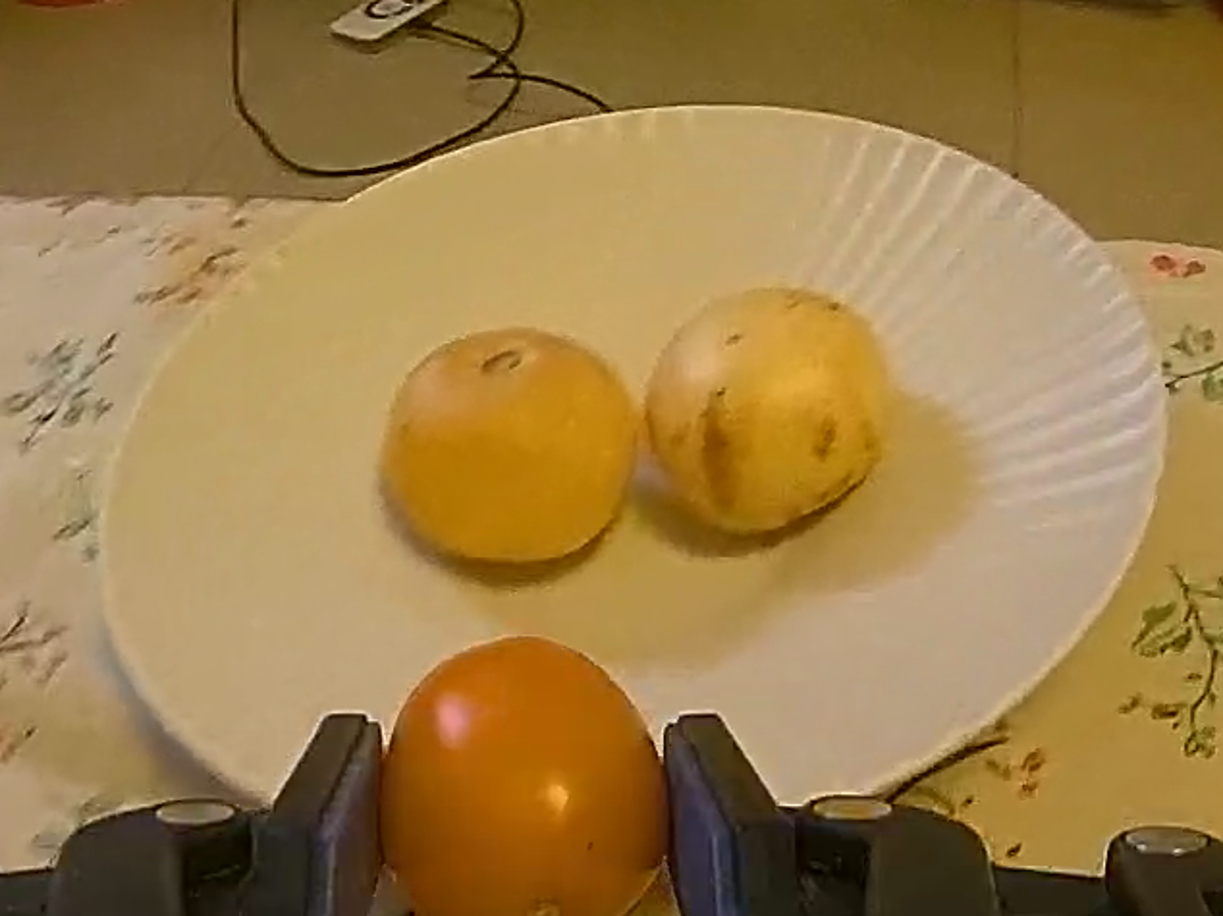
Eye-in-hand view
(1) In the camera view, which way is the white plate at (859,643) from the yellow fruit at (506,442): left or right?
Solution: right
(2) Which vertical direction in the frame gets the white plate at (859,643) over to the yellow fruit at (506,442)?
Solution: up
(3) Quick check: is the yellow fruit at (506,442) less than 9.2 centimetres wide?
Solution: yes
